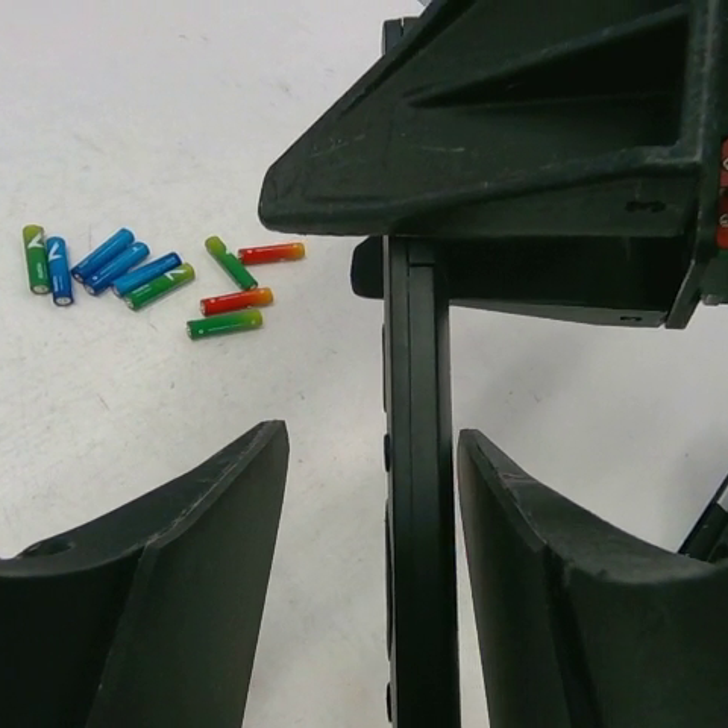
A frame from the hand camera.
| the batteries left/right of gripper | Left |
| the edge-on remote from gripper fingertips | 4.5cm |
| the batteries offset from the jaw tips along pointing direction | 18.0cm |
